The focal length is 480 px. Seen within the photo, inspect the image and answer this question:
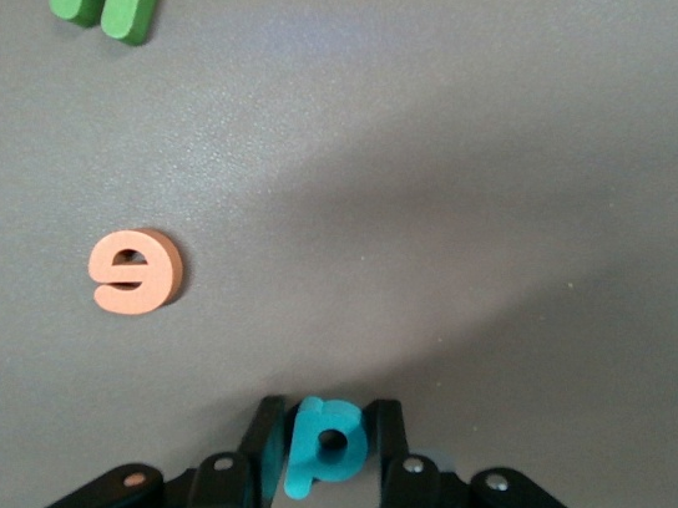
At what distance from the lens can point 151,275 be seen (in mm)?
145

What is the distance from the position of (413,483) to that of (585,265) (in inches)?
3.35

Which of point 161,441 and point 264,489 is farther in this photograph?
point 161,441

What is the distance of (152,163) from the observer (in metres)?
0.149

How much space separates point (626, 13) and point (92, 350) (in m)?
0.193

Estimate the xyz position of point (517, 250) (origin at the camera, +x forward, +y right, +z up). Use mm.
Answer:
(146, 55, 1)

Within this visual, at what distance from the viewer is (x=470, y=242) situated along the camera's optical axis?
14.7 cm

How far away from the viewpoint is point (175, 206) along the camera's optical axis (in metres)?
0.150

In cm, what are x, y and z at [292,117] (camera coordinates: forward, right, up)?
(14.5, -1.4, 4.1)

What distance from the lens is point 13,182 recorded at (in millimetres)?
152

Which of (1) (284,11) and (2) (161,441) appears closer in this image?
(1) (284,11)

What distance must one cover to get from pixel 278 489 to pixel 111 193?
110mm

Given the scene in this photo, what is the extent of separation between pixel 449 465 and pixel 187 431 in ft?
0.286

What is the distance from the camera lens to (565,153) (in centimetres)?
14.1

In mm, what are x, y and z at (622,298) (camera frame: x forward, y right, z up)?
(146, 89, -14)

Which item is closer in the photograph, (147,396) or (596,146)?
(596,146)

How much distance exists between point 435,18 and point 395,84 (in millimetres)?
22

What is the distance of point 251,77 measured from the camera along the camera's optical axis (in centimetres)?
14.4

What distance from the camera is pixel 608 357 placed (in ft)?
0.489

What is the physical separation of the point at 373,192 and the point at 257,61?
0.051 m

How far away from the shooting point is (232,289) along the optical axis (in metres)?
0.153
